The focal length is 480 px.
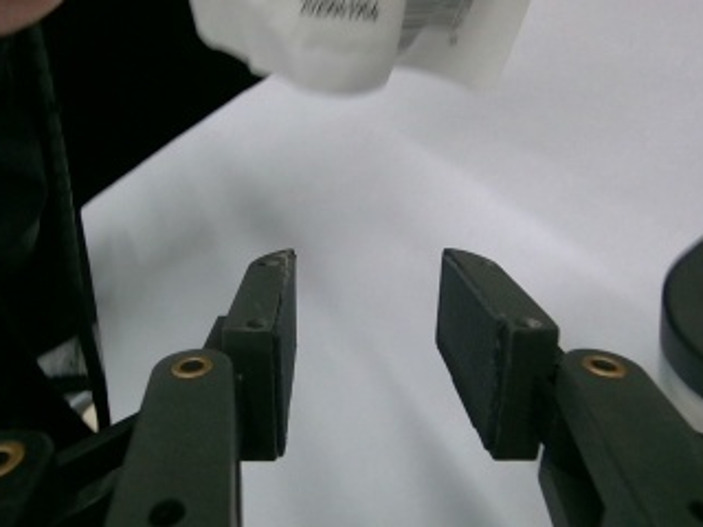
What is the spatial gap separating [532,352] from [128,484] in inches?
2.27

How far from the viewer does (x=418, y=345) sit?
194mm

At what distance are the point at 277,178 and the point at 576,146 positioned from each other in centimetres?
17.7

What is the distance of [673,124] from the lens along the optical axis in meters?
0.22

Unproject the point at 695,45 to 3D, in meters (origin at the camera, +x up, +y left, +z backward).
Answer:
(0.109, -0.170, -0.243)

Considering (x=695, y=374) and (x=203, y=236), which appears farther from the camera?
(x=203, y=236)

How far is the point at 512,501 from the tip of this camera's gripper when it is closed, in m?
0.09

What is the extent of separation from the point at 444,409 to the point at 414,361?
0.078 feet

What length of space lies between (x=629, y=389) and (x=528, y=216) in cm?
15.9

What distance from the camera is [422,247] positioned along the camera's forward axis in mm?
228

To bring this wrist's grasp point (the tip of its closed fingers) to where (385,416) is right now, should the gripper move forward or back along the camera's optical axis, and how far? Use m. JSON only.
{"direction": "forward", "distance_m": 0.068}

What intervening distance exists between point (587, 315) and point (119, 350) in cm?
23.7

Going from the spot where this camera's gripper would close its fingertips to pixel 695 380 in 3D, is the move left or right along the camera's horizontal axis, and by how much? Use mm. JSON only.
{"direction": "right", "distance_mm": 55}

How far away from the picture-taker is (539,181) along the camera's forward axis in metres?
0.23

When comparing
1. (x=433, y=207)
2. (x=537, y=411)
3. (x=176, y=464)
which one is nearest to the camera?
(x=176, y=464)

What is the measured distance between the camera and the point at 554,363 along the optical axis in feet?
0.24

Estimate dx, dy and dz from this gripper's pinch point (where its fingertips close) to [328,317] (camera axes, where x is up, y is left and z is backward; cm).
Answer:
(-1.9, 1.5, -10.9)

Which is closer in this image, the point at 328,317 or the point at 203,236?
the point at 328,317

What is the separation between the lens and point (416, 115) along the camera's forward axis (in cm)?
29.9

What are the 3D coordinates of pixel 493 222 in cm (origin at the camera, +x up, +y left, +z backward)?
(1.9, -6.4, -22.0)

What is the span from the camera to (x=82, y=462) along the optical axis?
0.204 feet

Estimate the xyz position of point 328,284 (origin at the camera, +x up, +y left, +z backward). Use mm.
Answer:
(-10, 12, -235)

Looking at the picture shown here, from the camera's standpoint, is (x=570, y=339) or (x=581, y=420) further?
(x=570, y=339)

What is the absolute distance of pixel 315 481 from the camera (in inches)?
6.85

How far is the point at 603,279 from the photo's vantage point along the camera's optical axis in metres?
0.18

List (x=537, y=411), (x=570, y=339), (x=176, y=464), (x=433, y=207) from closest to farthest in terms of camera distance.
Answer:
(x=176, y=464) → (x=537, y=411) → (x=570, y=339) → (x=433, y=207)
